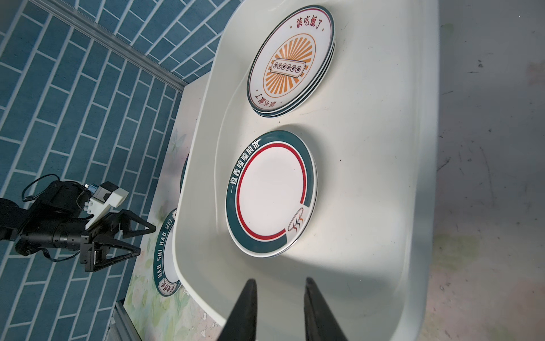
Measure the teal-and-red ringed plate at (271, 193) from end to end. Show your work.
Actual size ~ 17.5 cm
Endpoints: (259, 256), (284, 130)
Size in the image = sqrt((284 - 259)**2 + (256 - 130)**2) = 128 px
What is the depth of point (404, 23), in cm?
23.1
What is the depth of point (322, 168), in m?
0.263
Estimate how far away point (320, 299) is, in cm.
7.1
